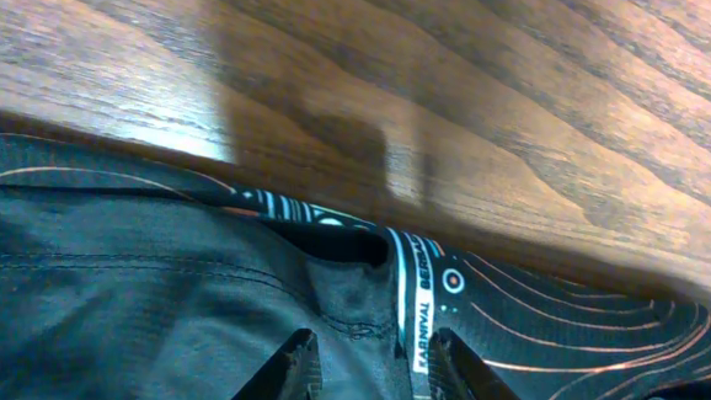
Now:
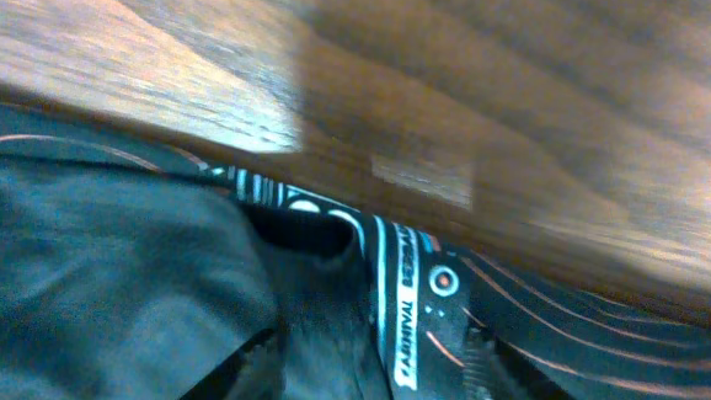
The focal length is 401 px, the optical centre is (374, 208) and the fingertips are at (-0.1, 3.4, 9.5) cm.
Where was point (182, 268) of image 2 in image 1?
[209, 285]
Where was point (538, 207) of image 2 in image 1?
[515, 209]
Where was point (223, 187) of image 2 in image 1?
[252, 209]
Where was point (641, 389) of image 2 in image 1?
[599, 351]
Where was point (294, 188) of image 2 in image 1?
[318, 207]
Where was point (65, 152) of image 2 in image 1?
[81, 181]
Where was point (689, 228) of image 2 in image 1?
[629, 220]
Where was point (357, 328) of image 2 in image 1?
[392, 326]
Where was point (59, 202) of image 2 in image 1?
[76, 230]
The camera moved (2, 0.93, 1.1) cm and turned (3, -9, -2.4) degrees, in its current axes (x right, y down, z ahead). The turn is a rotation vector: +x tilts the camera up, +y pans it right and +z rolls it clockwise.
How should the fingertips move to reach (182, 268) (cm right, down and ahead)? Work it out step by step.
In image 1: (209, 285)
Lens distortion: small
With the camera's turn undone = (209, 285) rotated by (-3, 9, 2.4) degrees = (274, 297)
Shift in x = 274 − 182 = 92 px
Pixels from centre = 274 − 374 = -100 px
Depth = (focal length × move right − pixels from centre × move ahead) ÷ shift = (401 × 2 − (-100) × 1.1) ÷ 92 = (802 − (-110)) ÷ 92 = 912 ÷ 92 = 9.9 cm
Right of the camera = (x − centre x) × depth ÷ focal length = (182 − 374) × 9.9 ÷ 401 = -4.7 cm
Down from the camera = (y − centre y) × depth ÷ focal length = (268 − 208) × 9.9 ÷ 401 = 1.5 cm
Offset = (right, down, depth) − fingertips = (-4.7, 1.5, 9.9) − (-0.1, 3.4, 9.5) = (-4.6, -1.9, 0.4) cm
Between the fingers? maybe
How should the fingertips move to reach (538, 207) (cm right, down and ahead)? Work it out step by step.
In image 1: (515, 209)
Lens distortion: small
With the camera's turn undone = (515, 209) rotated by (-3, 9, 2.4) degrees = (590, 239)
Shift in x = 590 − 538 = 52 px
Pixels from centre = 590 − 374 = 216 px
Depth = (focal length × move right − pixels from centre × move ahead) ÷ shift = (401 × 2 − 216 × 1.1) ÷ 52 = (802 − 237.6) ÷ 52 = 564.4 ÷ 52 = 10.9 cm
Right of the camera = (x − centre x) × depth ÷ focal length = (538 − 374) × 10.9 ÷ 401 = 4.5 cm
Down from the camera = (y − centre y) × depth ÷ focal length = (207 − 208) × 10.9 ÷ 401 = 0.0 cm
Offset = (right, down, depth) − fingertips = (4.5, 0.0, 10.9) − (-0.1, 3.4, 9.5) = (4.6, -3.4, 1.4) cm
Between the fingers? no
